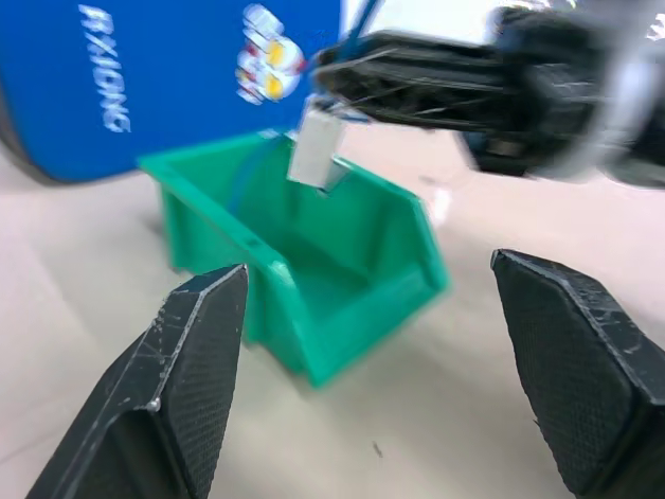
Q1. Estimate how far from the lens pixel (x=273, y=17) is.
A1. Approximately 41.1 cm.

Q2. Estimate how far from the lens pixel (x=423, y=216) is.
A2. Approximately 24.4 cm.

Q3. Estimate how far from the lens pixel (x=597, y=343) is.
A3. Approximately 6.4 cm.

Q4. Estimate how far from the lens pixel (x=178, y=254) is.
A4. Approximately 26.7 cm.

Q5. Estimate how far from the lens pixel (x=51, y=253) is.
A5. Approximately 28.9 cm.

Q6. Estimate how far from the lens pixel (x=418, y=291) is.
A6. Approximately 24.1 cm.

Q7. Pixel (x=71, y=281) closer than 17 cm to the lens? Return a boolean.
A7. False

